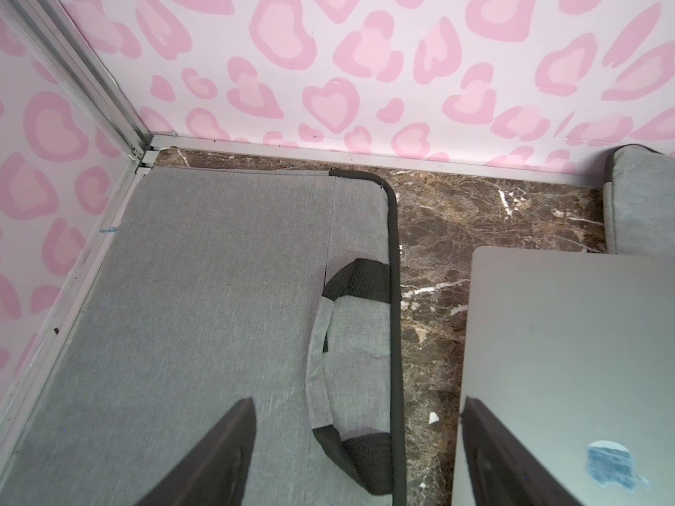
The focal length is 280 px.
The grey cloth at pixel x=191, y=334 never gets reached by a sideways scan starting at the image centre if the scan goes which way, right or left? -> right
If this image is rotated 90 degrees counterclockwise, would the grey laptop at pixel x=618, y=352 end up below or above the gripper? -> above
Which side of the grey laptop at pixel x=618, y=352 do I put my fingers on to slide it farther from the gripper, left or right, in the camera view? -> left
